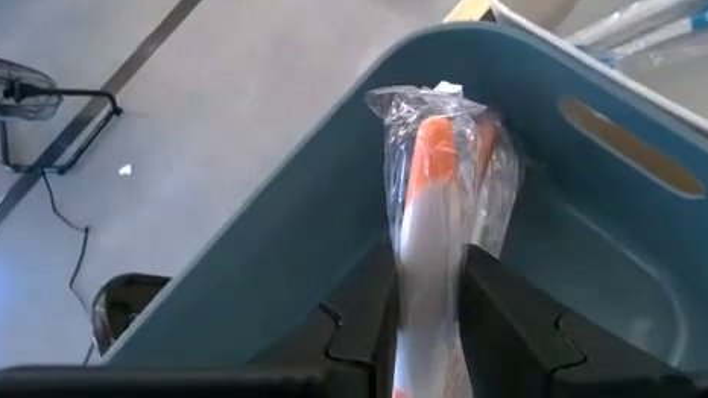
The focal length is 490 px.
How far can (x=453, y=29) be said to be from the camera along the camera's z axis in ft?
0.477

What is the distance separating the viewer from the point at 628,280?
0.575ft

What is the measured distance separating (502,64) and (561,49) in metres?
0.021

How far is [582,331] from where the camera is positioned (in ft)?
0.214

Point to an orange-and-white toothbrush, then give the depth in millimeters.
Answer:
(429,201), 94 millimeters

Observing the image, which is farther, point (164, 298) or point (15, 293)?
point (15, 293)

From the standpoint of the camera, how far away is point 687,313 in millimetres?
163

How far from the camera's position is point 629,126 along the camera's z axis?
0.130m

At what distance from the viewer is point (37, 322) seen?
1.423 metres

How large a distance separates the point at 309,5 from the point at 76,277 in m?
1.009

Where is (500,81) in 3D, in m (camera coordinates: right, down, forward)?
(0.048, -0.038, 0.156)

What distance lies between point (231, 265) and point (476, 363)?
102mm

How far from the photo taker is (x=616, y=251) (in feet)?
0.587

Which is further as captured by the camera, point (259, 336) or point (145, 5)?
point (145, 5)

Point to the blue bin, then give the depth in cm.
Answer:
(585, 269), 18.3 cm

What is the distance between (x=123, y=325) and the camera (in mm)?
219

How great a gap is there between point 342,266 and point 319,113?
1.114 m

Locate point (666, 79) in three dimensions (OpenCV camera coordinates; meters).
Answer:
(0.128, -0.049, 0.191)

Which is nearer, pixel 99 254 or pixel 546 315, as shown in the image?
pixel 546 315
